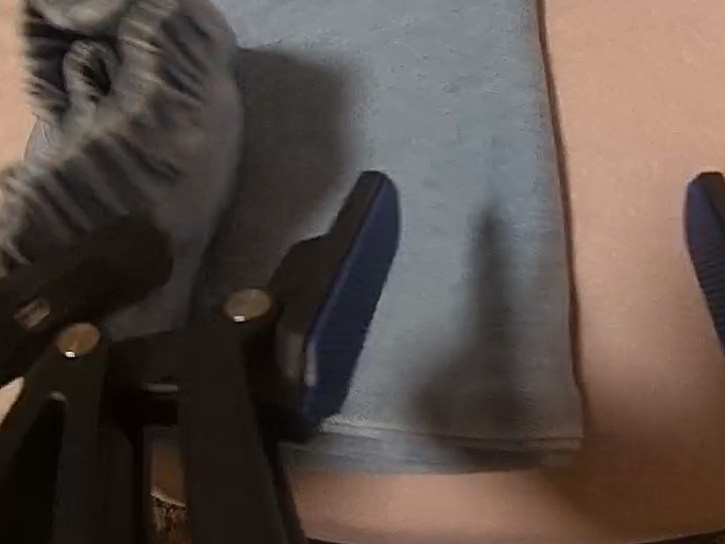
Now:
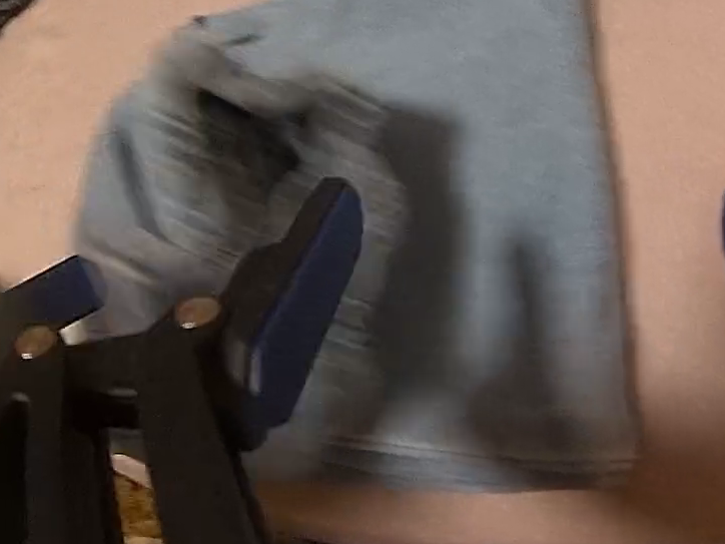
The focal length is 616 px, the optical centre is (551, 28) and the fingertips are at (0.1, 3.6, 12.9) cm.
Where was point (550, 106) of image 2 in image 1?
[495, 71]
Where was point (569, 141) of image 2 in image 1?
[513, 106]
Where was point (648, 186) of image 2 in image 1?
[593, 152]
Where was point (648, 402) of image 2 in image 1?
[592, 378]
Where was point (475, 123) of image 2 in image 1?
[421, 89]
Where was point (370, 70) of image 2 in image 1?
[315, 35]
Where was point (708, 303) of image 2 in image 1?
[655, 277]
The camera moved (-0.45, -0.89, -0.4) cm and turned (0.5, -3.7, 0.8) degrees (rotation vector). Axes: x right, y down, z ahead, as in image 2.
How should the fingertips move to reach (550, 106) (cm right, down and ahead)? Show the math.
Same point in image 1: (495, 71)
Lens distortion: small
Corrected for the turn = (495, 71) rotated by (-0.5, 3.7, -0.8) degrees = (536, 77)
Disparity in y = 77 - 106 = -29 px
Pixels from centre = 77 - 28 = 49 px
Depth = (focal length · move down - pixels from centre · move ahead) / disparity = (616 · (-0.89) - 49 · (-0.4)) / (-29) = (-548.24 - (-19.6)) / (-29) = -528.64 / (-29) = 18.2 cm
Right of the camera = (x - centre x) · depth / focal length = (550 - 551) · 18.2 / 616 = 0.0 cm
Down from the camera = (y - centre y) · depth / focal length = (106 - 28) · 18.2 / 616 = 2.3 cm
From the fingertips = (right, down, depth) - fingertips = (0.0, 2.3, 18.2) - (0.1, 3.6, 12.9) = (-0.1, -1.3, 5.3) cm
Would the fingertips close on that exact spot? no
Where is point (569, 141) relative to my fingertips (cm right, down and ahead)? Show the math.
Same point in image 1: (513, 106)
Lens distortion: small
Corrected for the turn = (513, 106) rotated by (-0.5, 3.7, -0.8) degrees = (554, 112)
Disparity in y = 112 - 141 = -29 px
Pixels from centre = 112 - 28 = 84 px
Depth = (focal length · move down - pixels from centre · move ahead) / disparity = (616 · (-0.89) - 84 · (-0.4)) / (-29) = (-548.24 - (-33.6)) / (-29) = -514.64 / (-29) = 17.7 cm
Right of the camera = (x - centre x) · depth / focal length = (569 - 551) · 17.7 / 616 = 0.5 cm
Down from the camera = (y - centre y) · depth / focal length = (141 - 28) · 17.7 / 616 = 3.2 cm
From the fingertips = (right, down, depth) - fingertips = (0.5, 3.2, 17.7) - (0.1, 3.6, 12.9) = (0.4, -0.4, 4.8) cm
Would the fingertips close on that exact spot? no
